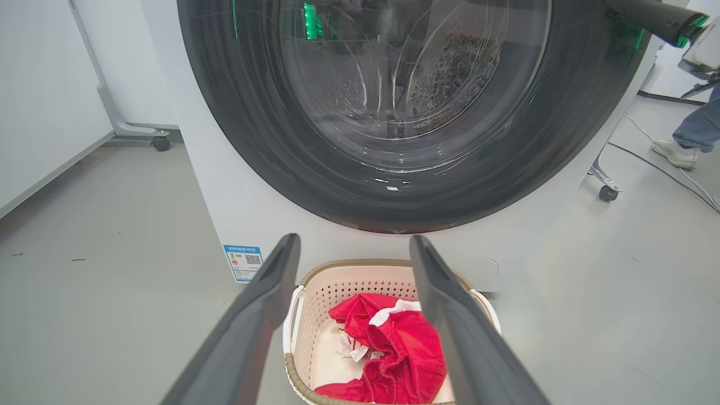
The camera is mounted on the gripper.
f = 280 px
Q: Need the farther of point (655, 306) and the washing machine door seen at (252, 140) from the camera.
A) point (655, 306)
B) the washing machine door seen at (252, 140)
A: A
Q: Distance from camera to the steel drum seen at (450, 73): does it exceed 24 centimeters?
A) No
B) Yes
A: B
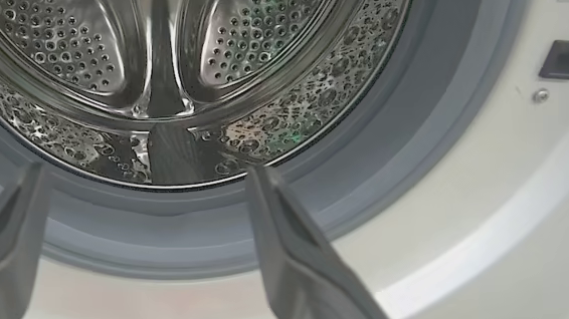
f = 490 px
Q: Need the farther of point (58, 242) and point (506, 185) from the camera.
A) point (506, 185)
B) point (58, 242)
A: A
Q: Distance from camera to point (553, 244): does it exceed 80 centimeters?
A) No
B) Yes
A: A
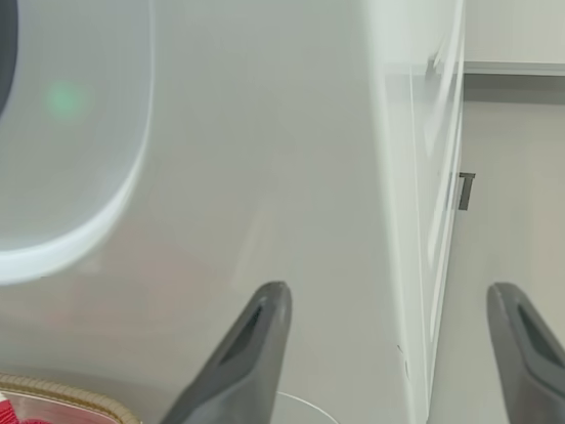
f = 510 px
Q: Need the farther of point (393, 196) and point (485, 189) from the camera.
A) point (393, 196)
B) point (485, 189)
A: B
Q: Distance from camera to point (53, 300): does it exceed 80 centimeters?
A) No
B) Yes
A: A
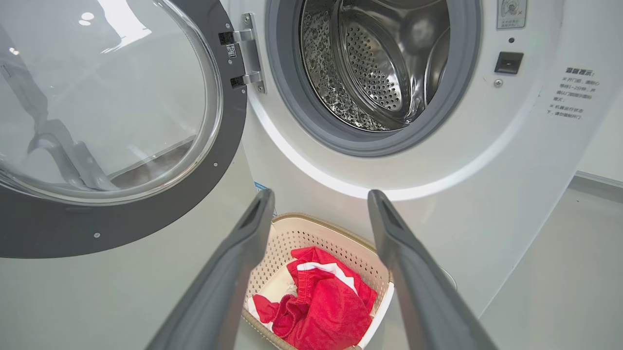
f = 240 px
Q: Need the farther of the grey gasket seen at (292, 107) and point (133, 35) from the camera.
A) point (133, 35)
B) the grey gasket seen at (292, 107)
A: B
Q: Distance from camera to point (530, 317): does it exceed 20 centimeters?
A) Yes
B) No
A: A
